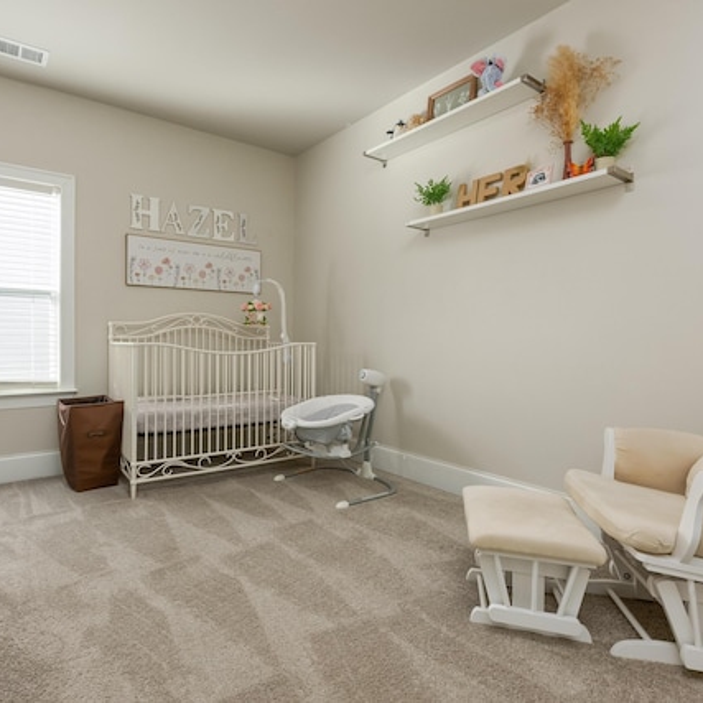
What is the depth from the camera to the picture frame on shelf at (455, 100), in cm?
256.9
